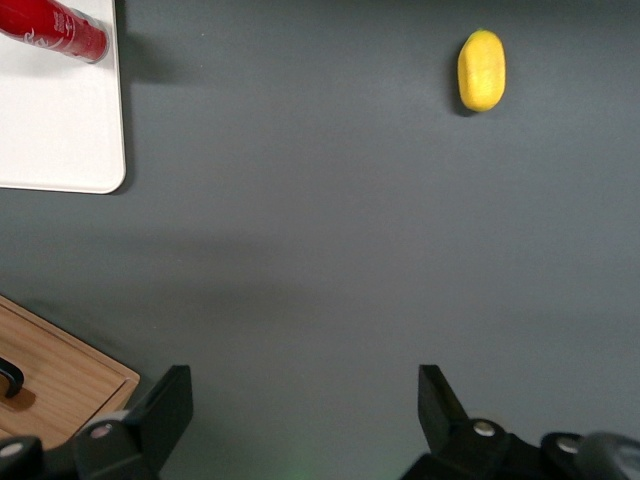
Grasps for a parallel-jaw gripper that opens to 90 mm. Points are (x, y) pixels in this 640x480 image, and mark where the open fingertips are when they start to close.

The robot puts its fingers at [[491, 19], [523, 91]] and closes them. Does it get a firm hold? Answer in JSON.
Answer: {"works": false, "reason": "slips"}

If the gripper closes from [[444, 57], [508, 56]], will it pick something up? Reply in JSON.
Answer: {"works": true}

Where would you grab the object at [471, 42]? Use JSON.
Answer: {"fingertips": [[442, 82], [510, 70]]}

